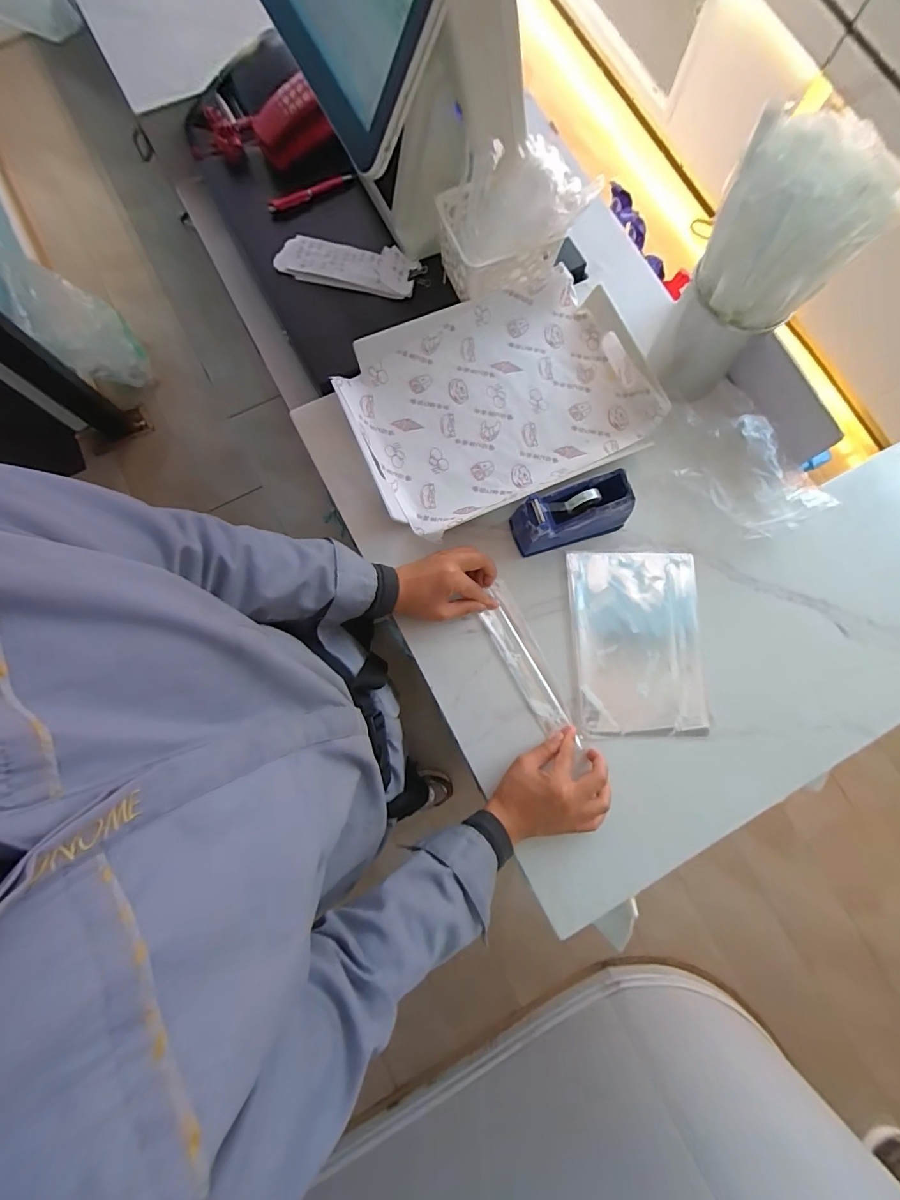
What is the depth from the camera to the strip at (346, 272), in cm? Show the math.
Edge pixels: (276, 253), (414, 281)
Actual size across the view ≈ 19.1 cm
Apparent size = sqrt((414 - 276)^2 + (281 - 253)^2) = 141 px
Focal length ≈ 430 px
Distance from the camera = focal length * actual size / apparent size = 430 * 19.1 / 141 = 58.2 cm
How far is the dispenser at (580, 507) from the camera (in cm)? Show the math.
Edge pixels: (511, 534), (633, 494)
Actual size across the view ≈ 15.5 cm
Apparent size = sqrt((633 - 511)^2 + (534 - 494)^2) = 128 px
Distance from the camera = focal length * actual size / apparent size = 430 * 15.5 / 128 = 52.1 cm
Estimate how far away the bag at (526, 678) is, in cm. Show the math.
Edge pixels: (490, 588), (586, 768)
Actual size across the view ≈ 25.0 cm
Apparent size = sqrt((586 - 490)^2 + (768 - 588)^2) = 204 px
Distance from the camera = focal length * actual size / apparent size = 430 * 25.0 / 204 = 52.7 cm
